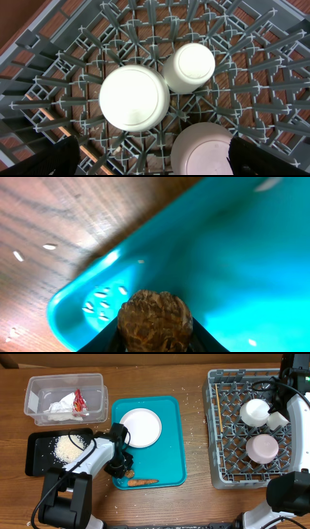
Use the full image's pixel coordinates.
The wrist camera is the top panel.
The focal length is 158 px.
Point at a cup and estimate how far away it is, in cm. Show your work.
Position in the image: (190, 68)
Edge pixels: (174, 52), (203, 84)
Size in pixels = √((203 − 174)² + (84 − 52)²) = 43 px
Actual size ≈ 5.9 cm
Distance = focal length × actual size ÷ size in pixels = 158 × 5.9 ÷ 43 = 21.7 cm
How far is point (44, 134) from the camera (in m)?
0.314
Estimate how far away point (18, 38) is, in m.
0.243
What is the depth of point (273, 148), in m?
0.295
